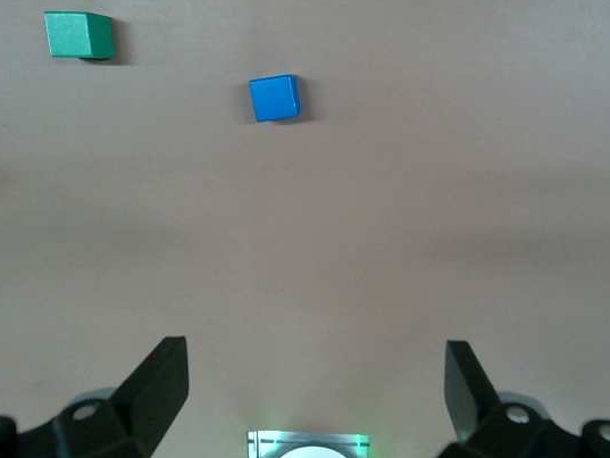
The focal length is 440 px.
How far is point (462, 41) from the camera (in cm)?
54.3
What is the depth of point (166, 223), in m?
0.605
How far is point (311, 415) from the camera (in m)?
0.688
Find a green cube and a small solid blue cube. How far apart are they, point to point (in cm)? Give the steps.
Green cube: pixel (78, 34), depth ≈ 49.3 cm
Small solid blue cube: pixel (275, 94), depth ≈ 51.9 cm
Gap across the image ≈ 22.8 cm
Depth gap = 51.9 − 49.3 = 2.6 cm
Distance = √(gap across the image² + depth gap²) = √(22.8² + 2.6²) = 22.9 cm
